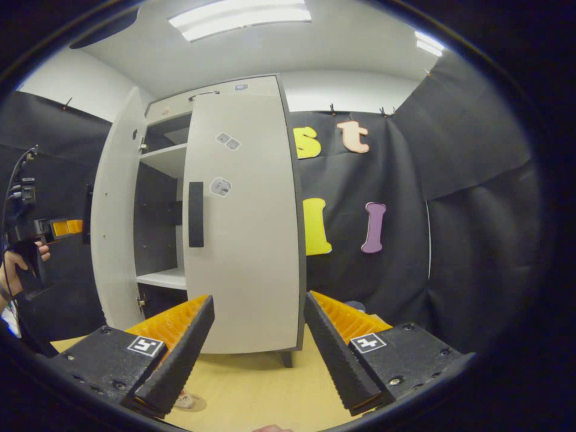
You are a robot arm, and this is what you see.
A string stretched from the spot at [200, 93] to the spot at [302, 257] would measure 668 mm.
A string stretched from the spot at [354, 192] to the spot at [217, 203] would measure 741 mm.
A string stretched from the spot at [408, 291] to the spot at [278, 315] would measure 930 mm.
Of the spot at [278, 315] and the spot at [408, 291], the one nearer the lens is the spot at [278, 315].
